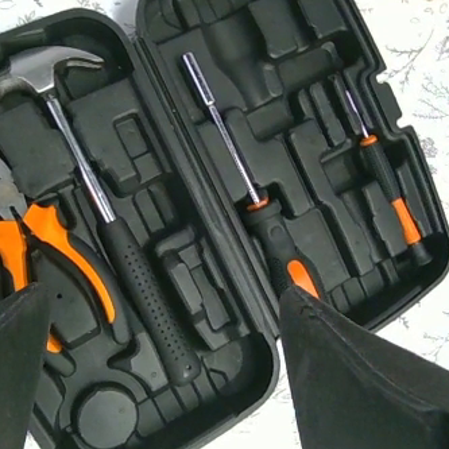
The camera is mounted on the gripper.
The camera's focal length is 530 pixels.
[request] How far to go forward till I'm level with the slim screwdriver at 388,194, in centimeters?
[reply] 15.9 cm
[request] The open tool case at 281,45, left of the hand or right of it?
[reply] Right
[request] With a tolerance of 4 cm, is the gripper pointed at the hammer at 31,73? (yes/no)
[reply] No
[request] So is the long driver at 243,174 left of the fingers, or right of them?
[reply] Right
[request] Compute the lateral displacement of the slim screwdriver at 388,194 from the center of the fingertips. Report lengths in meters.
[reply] Right: 0.147 m
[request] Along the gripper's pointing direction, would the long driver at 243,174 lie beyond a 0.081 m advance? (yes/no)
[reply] Yes
